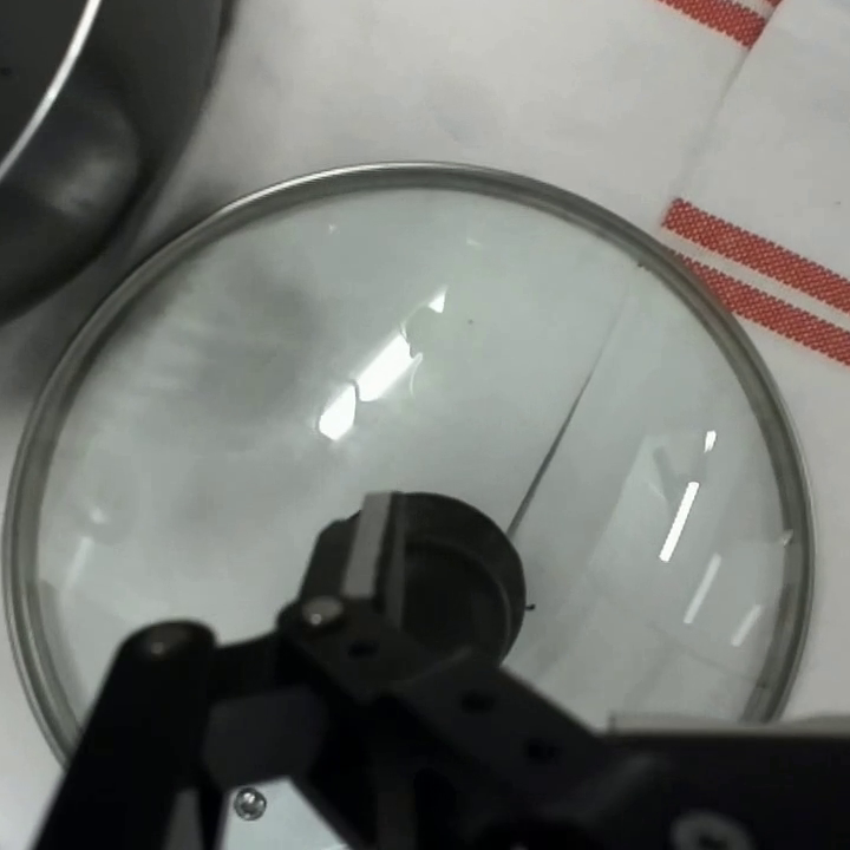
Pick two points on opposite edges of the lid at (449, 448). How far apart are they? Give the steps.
Real size ≈ 24.4 cm
Opposite edges: (15, 471), (790, 430)
Size in the image = sqrt((790 - 15)^2 + (471 - 430)^2) = 776 px
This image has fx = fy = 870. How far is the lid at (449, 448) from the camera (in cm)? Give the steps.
Distance from the camera = focal length * real size / size in the image = 870 * 24.4 / 776 = 27.4 cm
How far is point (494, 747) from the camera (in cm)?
8.5
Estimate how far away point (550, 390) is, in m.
0.273
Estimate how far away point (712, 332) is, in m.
0.271
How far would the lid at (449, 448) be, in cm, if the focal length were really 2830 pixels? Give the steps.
Distance from the camera = focal length * real size / size in the image = 2830 * 24.4 / 776 = 89.0 cm
